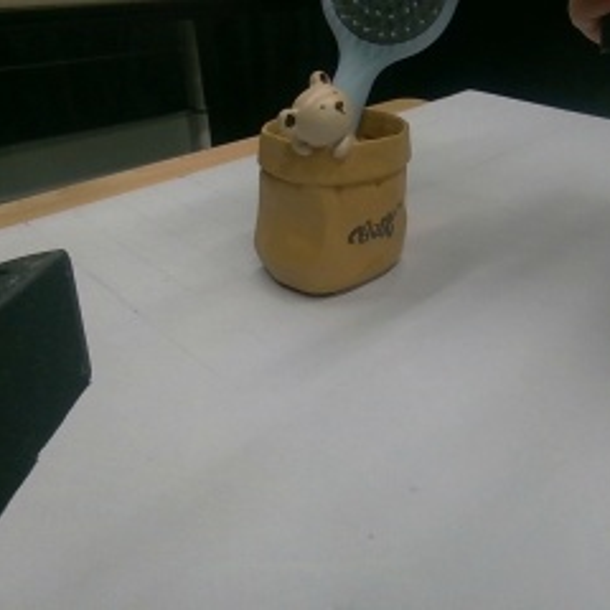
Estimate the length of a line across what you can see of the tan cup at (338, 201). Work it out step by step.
Physical size ≈ 7.2 cm
Edges: (259, 197), (401, 205)
Size in pixels = √((401 − 259)² + (205 − 197)²) = 142 px
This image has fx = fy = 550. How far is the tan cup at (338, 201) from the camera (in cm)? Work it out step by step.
Depth = focal length × physical size ÷ size in pixels = 550 × 7.2 ÷ 142 = 27.9 cm
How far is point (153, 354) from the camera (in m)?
0.248
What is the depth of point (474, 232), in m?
0.351
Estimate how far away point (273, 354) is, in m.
0.248
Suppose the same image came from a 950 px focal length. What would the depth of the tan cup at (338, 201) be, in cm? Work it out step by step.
Depth = focal length × physical size ÷ size in pixels = 950 × 7.2 ÷ 142 = 48.2 cm
